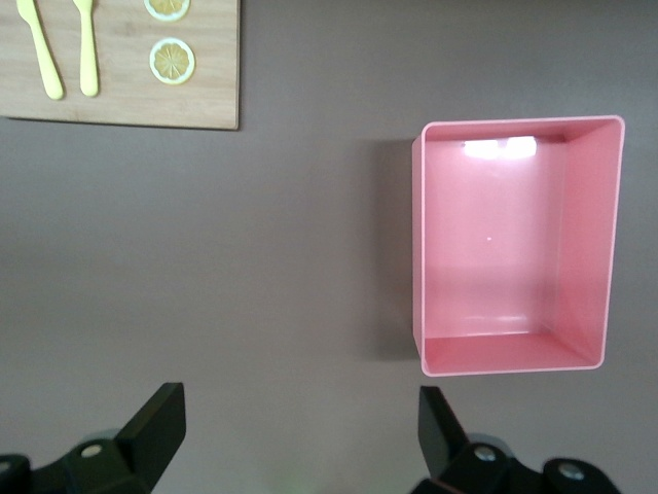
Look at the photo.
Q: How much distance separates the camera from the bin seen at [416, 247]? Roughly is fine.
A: About 54 cm.
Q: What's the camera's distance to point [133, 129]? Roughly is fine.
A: About 56 cm.
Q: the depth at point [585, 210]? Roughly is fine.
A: About 54 cm.
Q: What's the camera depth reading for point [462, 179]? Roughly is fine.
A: About 57 cm.
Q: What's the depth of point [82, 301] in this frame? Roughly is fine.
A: About 60 cm.
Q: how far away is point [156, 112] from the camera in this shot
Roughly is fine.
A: About 55 cm.
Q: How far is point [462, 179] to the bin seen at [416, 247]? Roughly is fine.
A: About 13 cm.
